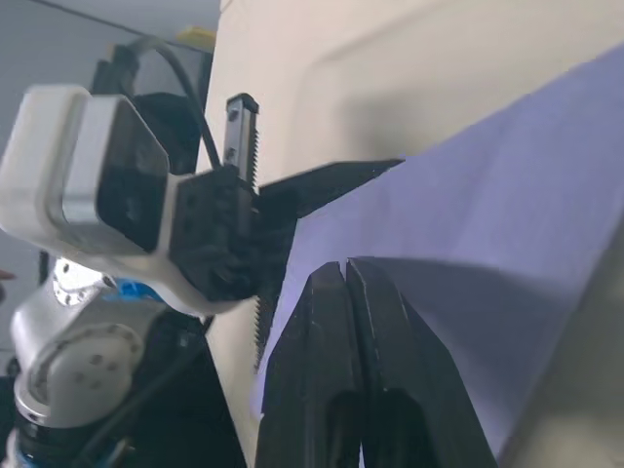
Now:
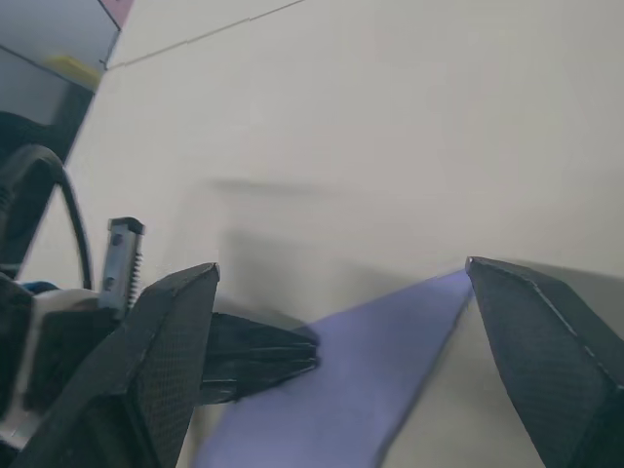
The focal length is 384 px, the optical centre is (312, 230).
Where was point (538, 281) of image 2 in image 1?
on the gripper
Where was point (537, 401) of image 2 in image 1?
on the gripper
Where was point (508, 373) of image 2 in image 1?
on the gripper
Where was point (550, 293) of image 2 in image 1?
on the gripper
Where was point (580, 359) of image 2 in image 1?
on the gripper
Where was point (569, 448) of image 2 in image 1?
on the gripper
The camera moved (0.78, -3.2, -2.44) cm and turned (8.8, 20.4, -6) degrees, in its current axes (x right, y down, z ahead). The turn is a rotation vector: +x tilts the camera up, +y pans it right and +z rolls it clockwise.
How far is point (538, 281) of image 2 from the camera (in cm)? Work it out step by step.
Match in image 1: it moves with the camera, so can't triangulate
Depth ≈ 7.5 cm
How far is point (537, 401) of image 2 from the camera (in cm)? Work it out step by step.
Match in image 1: it moves with the camera, so can't triangulate
Depth ≈ 7.1 cm
